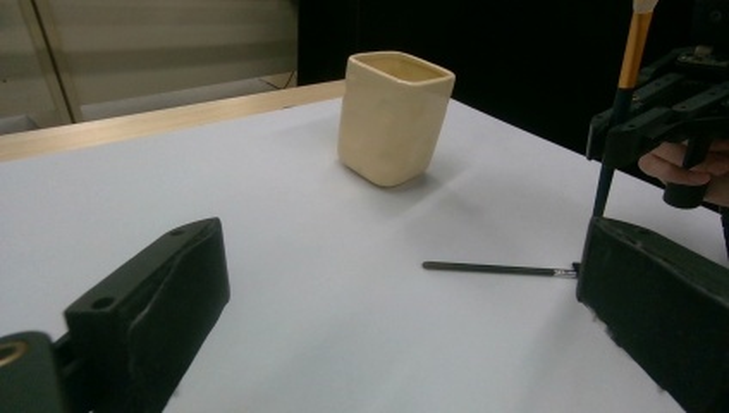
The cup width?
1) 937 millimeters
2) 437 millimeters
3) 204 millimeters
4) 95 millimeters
4
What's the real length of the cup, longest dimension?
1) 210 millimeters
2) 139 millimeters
2
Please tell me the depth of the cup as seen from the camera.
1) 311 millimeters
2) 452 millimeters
1
